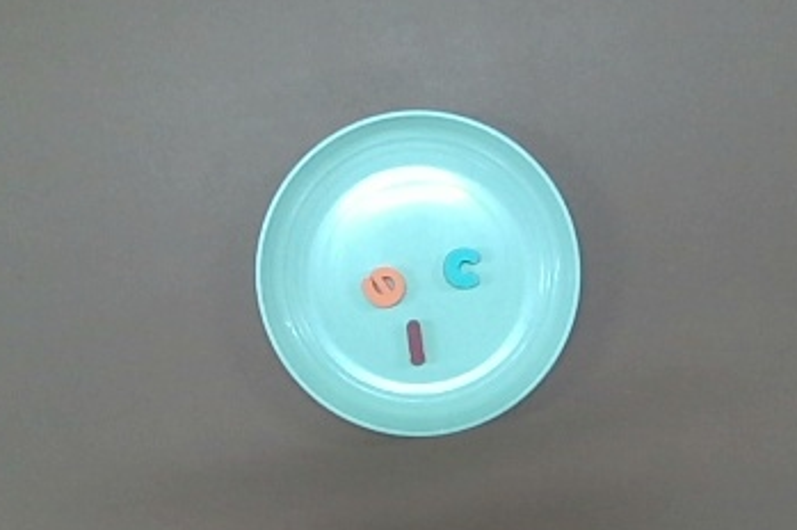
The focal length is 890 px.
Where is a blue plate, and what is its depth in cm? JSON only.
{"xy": [421, 204], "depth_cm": 55.0}
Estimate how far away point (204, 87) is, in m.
0.55
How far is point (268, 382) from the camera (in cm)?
57.1
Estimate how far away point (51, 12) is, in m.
0.54
